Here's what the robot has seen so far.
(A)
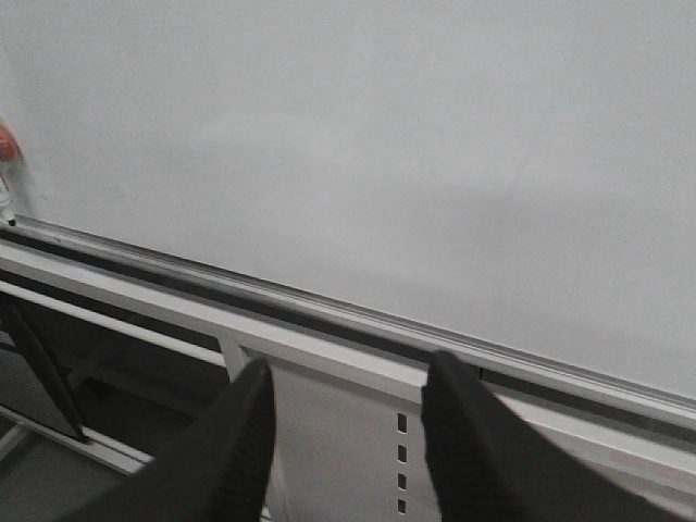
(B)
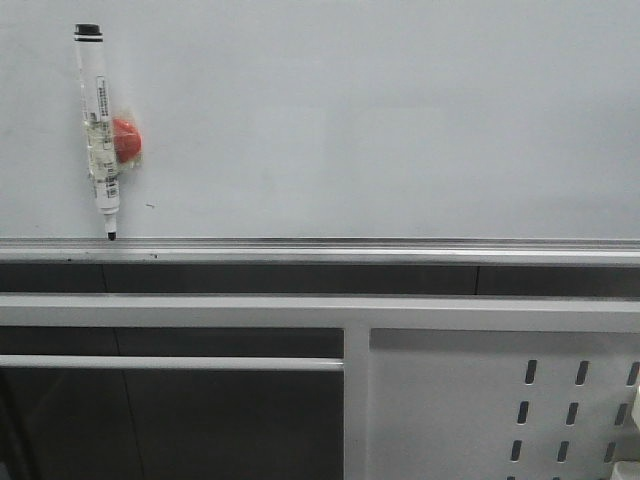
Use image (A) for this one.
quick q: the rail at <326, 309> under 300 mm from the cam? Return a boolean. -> False
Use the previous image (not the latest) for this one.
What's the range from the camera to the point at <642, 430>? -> Its depth is about 324 mm.
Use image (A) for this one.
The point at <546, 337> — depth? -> 306 mm from the camera.
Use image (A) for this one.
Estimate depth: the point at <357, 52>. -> About 250 mm.
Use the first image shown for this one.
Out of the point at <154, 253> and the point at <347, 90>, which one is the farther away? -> My answer is the point at <154, 253>.
